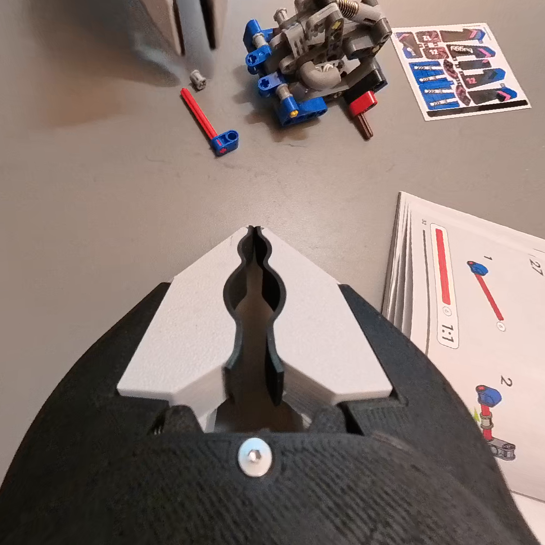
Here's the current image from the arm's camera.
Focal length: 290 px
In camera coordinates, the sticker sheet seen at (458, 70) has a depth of 8 inches.
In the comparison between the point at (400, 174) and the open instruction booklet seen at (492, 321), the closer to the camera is the open instruction booklet seen at (492, 321).
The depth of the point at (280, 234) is 6 inches.
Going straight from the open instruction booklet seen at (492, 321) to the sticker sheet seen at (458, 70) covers 7 inches.
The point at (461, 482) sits 2 inches from the camera.
